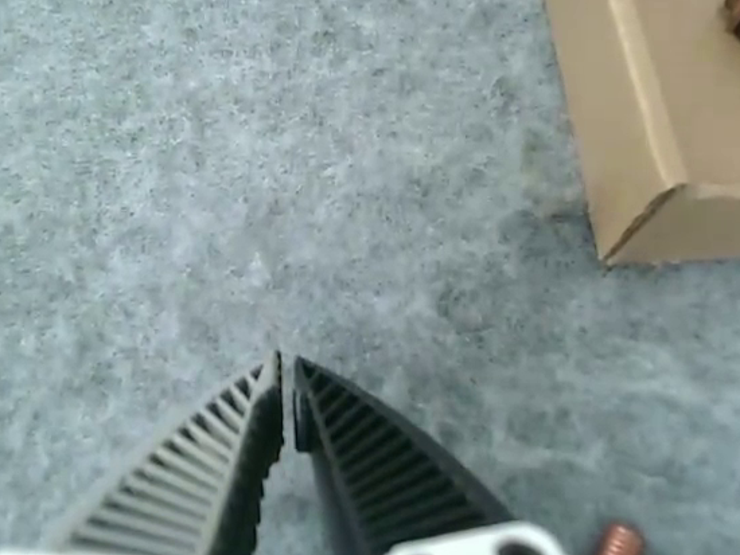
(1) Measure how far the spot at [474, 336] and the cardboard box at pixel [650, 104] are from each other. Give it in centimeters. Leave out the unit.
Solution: 6.9
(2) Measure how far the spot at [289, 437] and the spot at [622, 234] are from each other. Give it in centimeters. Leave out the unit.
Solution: 9.7
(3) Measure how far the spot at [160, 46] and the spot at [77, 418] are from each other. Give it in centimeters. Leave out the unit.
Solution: 12.6
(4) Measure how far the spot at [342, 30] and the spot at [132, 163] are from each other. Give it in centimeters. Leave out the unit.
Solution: 8.2
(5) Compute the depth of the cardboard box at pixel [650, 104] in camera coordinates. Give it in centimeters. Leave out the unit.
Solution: 13.9
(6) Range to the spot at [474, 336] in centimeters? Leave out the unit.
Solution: 16.2
